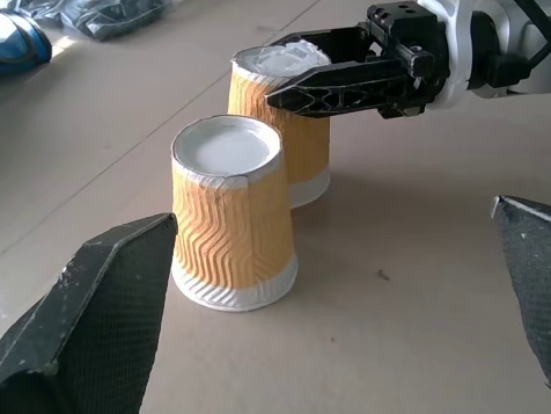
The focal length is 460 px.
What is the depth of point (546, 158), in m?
0.359
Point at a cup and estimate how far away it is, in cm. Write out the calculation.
Pixel: (233, 259)
Opposite edges: (234, 116), (234, 310)
Size in the image = 310 − 116 = 194 px
Actual size ≈ 10.3 cm
Distance = focal length × actual size / size in the image = 460 × 10.3 / 194 = 24.4 cm
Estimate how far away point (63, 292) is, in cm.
6.6
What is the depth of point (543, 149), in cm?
36.9
